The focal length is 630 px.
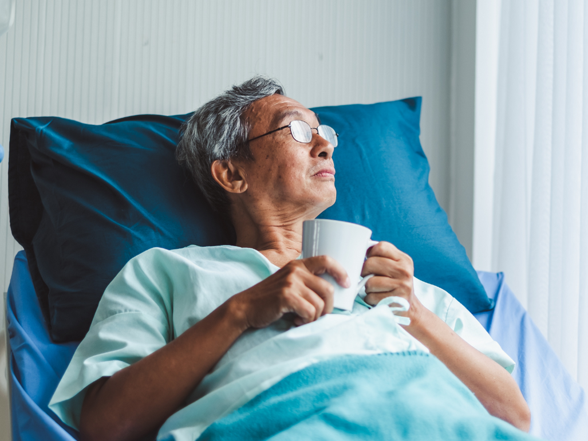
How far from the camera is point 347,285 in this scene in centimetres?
91

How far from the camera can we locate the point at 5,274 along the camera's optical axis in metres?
1.92

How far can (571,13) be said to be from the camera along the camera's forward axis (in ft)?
5.17

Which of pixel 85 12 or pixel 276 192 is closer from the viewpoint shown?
pixel 276 192

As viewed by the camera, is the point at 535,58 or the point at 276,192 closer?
the point at 276,192

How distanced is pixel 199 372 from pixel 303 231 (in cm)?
26

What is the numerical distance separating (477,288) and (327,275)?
29.4 inches

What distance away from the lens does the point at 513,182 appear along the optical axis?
1871 millimetres

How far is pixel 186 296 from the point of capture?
3.62 ft

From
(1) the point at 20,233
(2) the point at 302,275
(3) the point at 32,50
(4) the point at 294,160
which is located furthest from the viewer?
(3) the point at 32,50

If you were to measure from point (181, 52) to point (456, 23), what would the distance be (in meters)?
0.99

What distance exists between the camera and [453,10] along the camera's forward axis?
224 cm

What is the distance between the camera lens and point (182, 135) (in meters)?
1.50

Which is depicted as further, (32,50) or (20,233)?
(32,50)

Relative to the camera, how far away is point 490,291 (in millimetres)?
1640

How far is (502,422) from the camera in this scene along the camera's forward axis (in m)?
0.80

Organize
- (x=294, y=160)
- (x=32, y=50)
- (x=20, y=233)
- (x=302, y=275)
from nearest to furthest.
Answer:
(x=302, y=275) → (x=294, y=160) → (x=20, y=233) → (x=32, y=50)

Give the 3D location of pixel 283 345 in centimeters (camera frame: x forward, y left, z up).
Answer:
(91, 2, -18)

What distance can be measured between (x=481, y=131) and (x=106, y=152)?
4.12ft

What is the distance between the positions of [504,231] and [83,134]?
1.24 m

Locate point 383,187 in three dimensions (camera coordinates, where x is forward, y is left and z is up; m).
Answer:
(1.59, -0.23, 0.08)

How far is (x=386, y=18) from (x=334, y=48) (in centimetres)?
23

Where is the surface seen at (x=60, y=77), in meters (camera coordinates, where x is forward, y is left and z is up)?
(1.93, 0.69, 0.43)
